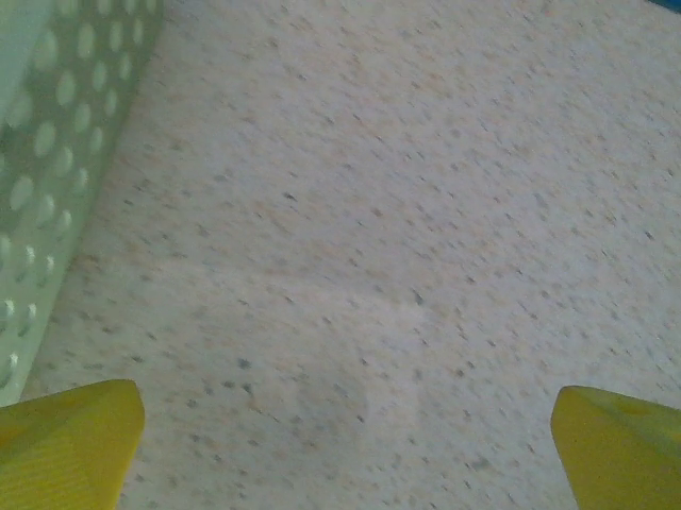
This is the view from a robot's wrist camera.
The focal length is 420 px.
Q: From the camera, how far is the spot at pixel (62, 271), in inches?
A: 5.5 inches
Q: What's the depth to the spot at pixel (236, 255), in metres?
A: 0.164 metres
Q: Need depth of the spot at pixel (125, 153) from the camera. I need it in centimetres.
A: 16.0 centimetres
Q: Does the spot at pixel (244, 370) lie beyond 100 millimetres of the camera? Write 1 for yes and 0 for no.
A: 1
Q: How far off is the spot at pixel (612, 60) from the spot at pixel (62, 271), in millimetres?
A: 305 millimetres
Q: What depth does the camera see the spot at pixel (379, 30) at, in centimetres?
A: 20.4 centimetres
